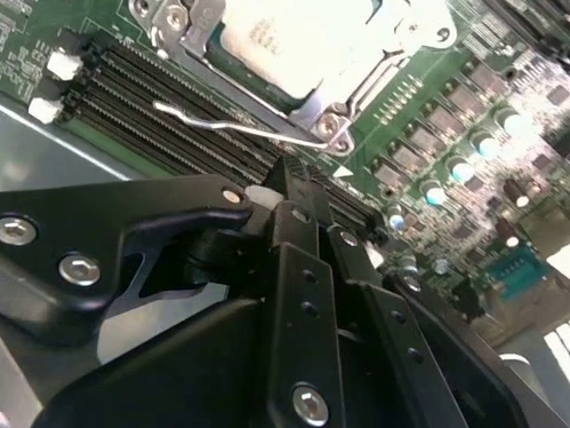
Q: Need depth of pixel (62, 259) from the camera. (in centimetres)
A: 6.9 cm, roughly.
